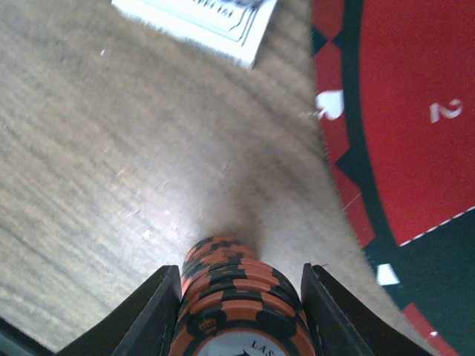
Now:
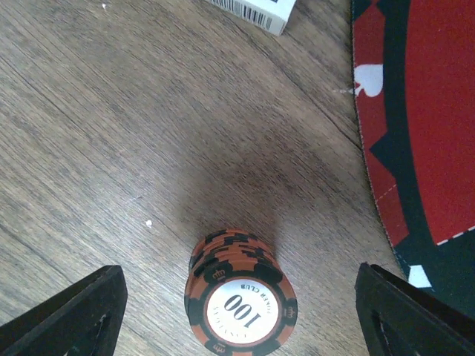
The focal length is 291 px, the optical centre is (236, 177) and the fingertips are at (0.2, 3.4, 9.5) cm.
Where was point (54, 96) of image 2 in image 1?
[64, 128]
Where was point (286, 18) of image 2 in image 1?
[253, 58]
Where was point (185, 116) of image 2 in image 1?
[175, 141]
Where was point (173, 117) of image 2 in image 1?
[164, 142]
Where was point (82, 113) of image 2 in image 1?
[87, 141]
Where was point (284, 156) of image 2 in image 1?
[261, 171]
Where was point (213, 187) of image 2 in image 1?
[201, 200]
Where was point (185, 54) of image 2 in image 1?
[171, 89]
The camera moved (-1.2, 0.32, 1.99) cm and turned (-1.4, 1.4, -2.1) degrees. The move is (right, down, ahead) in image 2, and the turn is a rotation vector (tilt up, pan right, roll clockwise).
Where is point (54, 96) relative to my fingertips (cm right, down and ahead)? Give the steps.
In image 1: (64, 128)
Lens distortion: small
Corrected for the turn = (64, 128) rotated by (1.4, -1.4, 2.1) degrees = (56, 113)
Parallax in y = 113 − 96 = 17 px
Pixels from centre = 113 − 177 = -64 px
Depth = (focal length × move down − pixels from centre × move ahead) ÷ parallax = (291 × 0.32 − (-64) × 1.99) ÷ 17 = (93.12 − (-127.36)) ÷ 17 = 220.48 ÷ 17 = 13.0 cm
Right of the camera ≈ -8.3 cm
Down from the camera ≈ -3.7 cm
Offset = (right, down, depth) − fingertips = (-8.3, -3.7, 13.0) − (0.2, 3.4, 9.5) = (-8.5, -7.1, 3.5) cm
Between the fingers? no
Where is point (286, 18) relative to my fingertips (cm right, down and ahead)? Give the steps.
In image 1: (253, 58)
Lens distortion: small
Corrected for the turn = (253, 58) rotated by (1.4, -1.4, 2.1) degrees = (251, 50)
Parallax in x = 251 − 286 = -35 px
Pixels from centre = 251 − 236 = 15 px
Depth = (focal length × move right − pixels from centre × move ahead) ÷ parallax = (291 × (-1.2) − 15 × 1.99) ÷ (-35) = (-349.2 − 29.85) ÷ (-35) = -379.05 ÷ (-35) = 10.8 cm
Right of the camera = (x − centre x) × depth ÷ focal length = (286 − 236) × 10.8 ÷ 291 = 1.9 cm
Down from the camera = (y − centre y) × depth ÷ focal length = (18 − 177) × 10.8 ÷ 291 = -5.9 cm
Offset = (right, down, depth) − fingertips = (1.9, -5.9, 10.8) − (0.2, 3.4, 9.5) = (1.7, -9.3, 1.3) cm
Between the fingers? no
